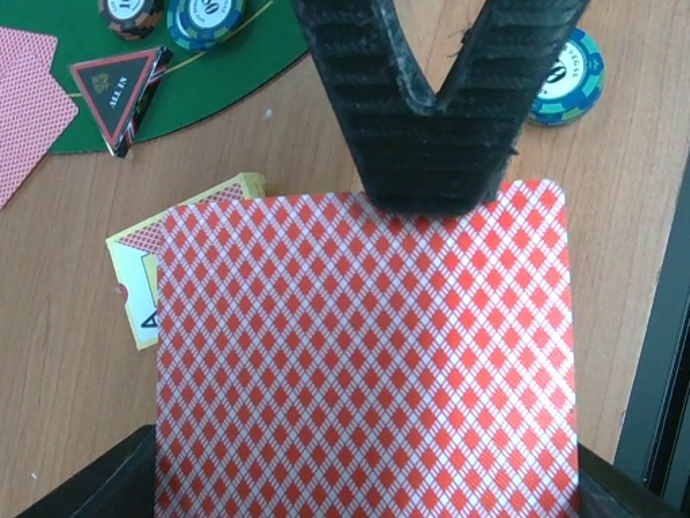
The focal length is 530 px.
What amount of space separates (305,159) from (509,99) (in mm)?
220

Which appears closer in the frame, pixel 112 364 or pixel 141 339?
pixel 141 339

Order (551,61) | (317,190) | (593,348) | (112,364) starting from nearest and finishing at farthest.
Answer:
(551,61) < (593,348) < (317,190) < (112,364)

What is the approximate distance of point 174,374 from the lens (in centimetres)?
8.4

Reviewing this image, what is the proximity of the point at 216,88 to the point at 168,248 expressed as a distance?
236 mm

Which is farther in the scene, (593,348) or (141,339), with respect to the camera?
(141,339)

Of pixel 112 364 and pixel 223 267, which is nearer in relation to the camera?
pixel 223 267

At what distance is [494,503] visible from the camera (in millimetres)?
73

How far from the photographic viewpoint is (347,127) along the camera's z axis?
0.235 ft

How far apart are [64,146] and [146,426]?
11.53 inches

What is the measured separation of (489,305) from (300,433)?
3.4 cm

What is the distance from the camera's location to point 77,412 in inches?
12.37

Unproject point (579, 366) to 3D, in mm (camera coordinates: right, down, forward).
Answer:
(105, 48, 234)

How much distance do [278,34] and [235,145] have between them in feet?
0.210

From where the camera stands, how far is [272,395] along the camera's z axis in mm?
80

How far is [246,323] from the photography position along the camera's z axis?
3.24 inches

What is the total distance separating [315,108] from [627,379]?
200mm

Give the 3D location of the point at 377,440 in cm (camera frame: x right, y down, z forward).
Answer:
(0.5, 2.7, 7.7)

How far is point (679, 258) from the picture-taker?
9.28 inches

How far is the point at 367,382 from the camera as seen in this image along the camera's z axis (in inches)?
3.06

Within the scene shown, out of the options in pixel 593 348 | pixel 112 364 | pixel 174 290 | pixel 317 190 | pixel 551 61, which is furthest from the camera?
pixel 112 364

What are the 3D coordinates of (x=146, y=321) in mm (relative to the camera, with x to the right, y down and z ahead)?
(-105, 33, 280)

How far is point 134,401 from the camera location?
303 millimetres
